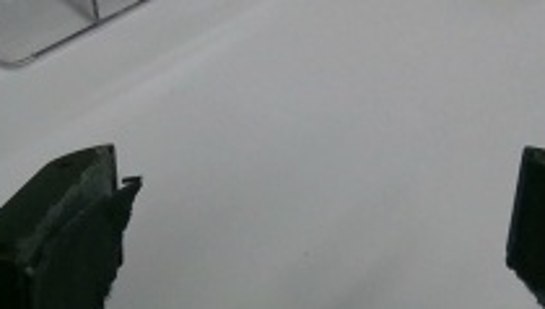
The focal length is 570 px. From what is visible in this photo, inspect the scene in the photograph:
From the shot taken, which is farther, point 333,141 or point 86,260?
point 333,141

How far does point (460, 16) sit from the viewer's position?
271 mm

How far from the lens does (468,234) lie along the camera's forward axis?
197 mm

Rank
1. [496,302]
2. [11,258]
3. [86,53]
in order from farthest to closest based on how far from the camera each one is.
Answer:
[86,53], [496,302], [11,258]

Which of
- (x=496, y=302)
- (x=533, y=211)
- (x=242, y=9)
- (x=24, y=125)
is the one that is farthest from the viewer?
(x=242, y=9)

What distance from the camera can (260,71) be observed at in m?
0.23

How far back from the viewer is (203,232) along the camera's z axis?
0.19 m

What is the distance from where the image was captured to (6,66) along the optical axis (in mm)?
221

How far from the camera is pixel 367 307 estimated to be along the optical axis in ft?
0.58

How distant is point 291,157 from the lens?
209 mm

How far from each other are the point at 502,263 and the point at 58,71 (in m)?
0.18

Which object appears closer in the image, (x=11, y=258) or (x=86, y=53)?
(x=11, y=258)

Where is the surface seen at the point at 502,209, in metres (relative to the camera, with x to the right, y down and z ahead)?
(0.083, 0.020, 0.205)

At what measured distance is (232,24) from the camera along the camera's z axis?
25.1 cm

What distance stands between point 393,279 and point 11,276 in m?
0.14

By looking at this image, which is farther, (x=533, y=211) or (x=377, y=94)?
(x=377, y=94)

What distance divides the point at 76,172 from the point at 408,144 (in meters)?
0.16

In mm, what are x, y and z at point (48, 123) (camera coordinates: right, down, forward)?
(-83, -12, 207)

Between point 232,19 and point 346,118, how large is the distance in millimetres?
72

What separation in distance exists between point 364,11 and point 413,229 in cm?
11.7

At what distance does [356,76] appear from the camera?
0.782ft

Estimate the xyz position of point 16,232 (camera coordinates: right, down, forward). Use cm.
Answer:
(-3.2, 1.0, 6.9)

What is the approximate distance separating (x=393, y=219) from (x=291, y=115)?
57 millimetres
